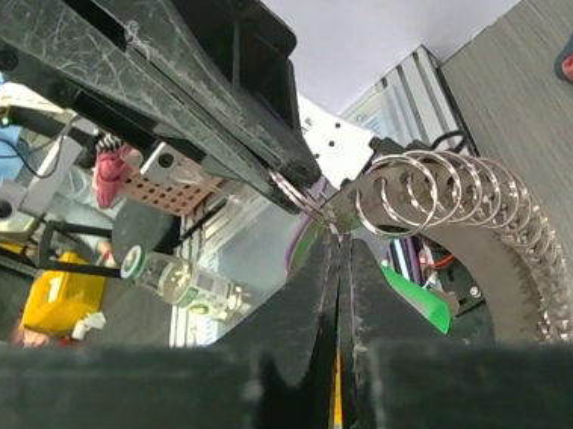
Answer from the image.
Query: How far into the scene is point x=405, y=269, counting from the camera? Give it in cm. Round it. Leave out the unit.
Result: 66
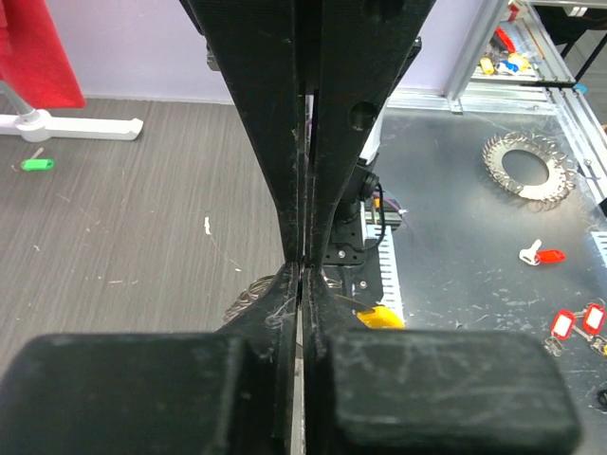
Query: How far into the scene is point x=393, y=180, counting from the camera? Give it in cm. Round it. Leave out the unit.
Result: 64
